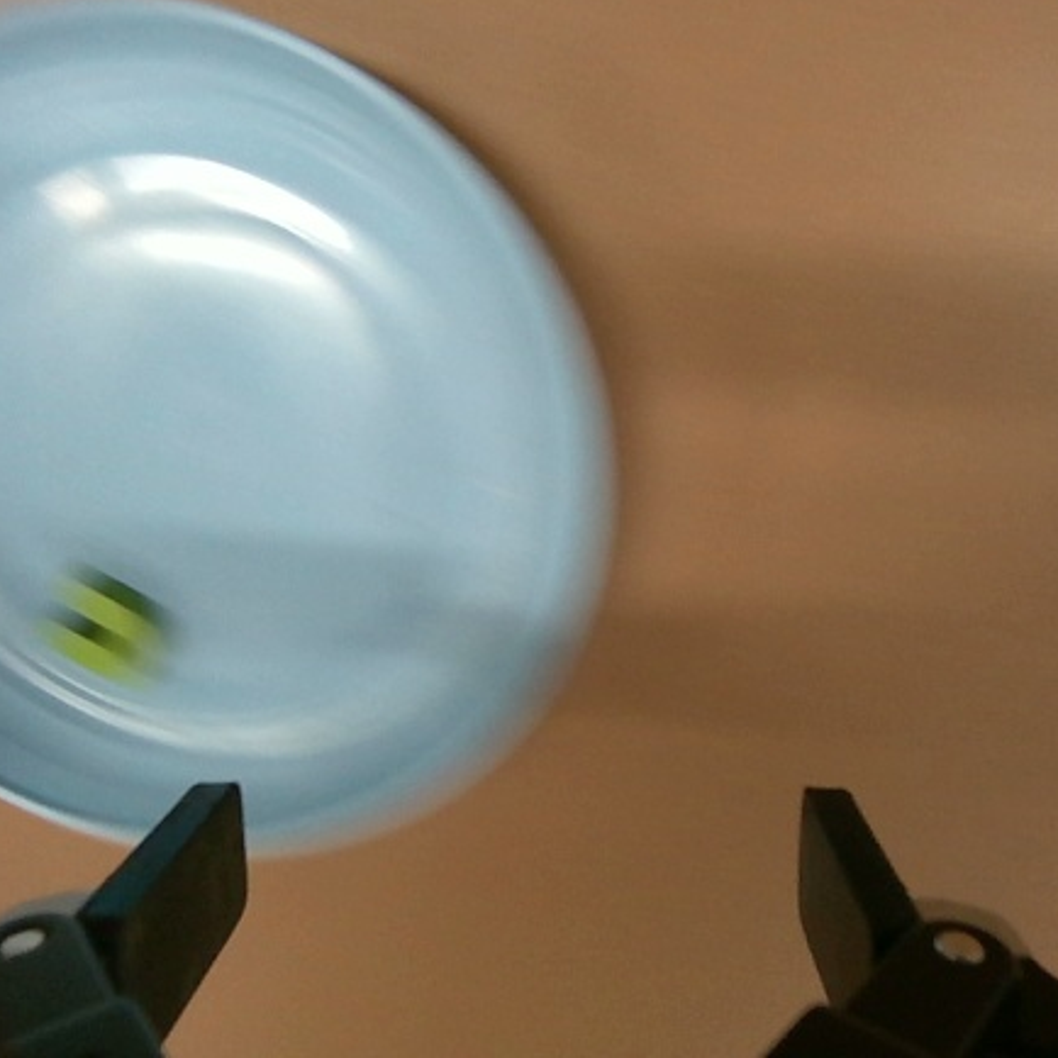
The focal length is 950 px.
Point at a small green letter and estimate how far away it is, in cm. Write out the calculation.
Position in the image: (106, 620)
Endpoints: (65, 606), (161, 654)
Apparent size = √((161 - 65)² + (654 - 606)²) = 107 px
Real size ≈ 2.7 cm
Depth = focal length · real size / apparent size = 950 · 2.7 / 107 = 24.0 cm
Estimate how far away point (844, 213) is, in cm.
21.9
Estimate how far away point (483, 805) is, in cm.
26.4
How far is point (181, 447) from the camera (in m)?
0.234
